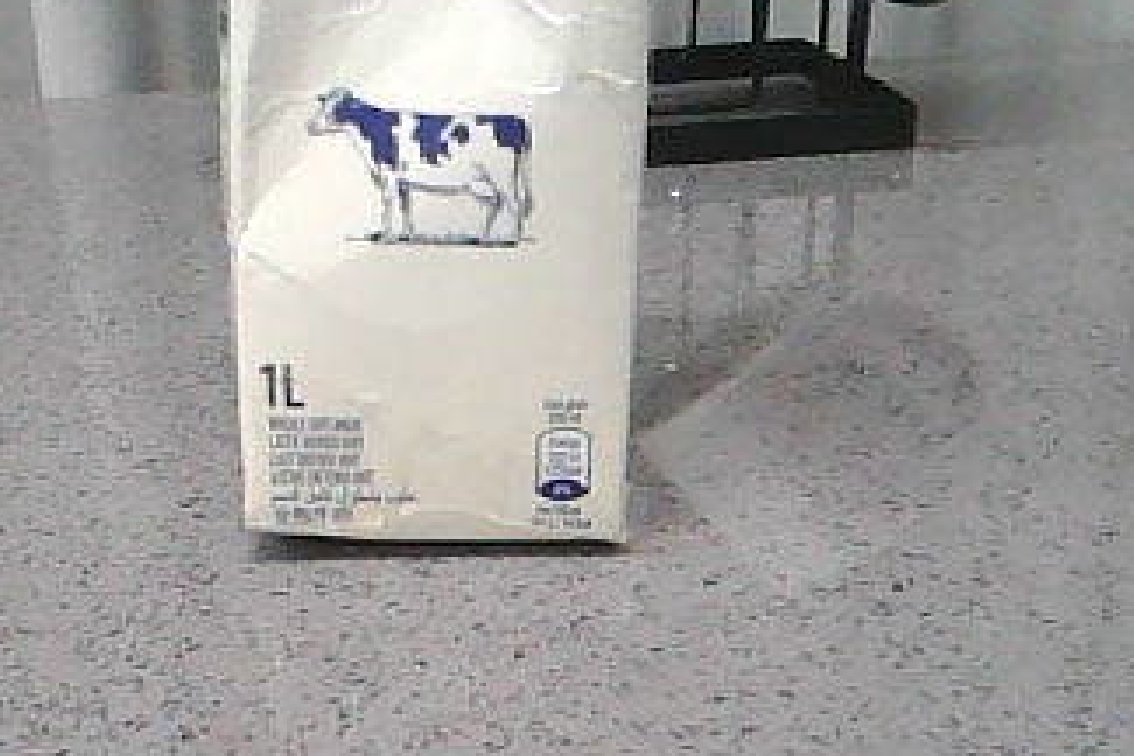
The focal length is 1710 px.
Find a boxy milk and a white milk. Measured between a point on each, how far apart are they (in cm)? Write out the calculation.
Boxy milk: at (442, 169), depth ≈ 29.9 cm
White milk: at (435, 274), depth ≈ 30.7 cm
Difference across the image ≈ 1.7 cm
Depth difference = 30.7 − 29.9 = 0.8 cm
Distance = √(difference across the image² + depth difference²) = √(1.7² + 0.8²) = 1.9 cm
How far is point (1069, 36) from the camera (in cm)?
75.7
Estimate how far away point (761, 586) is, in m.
0.318
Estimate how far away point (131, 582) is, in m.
0.333
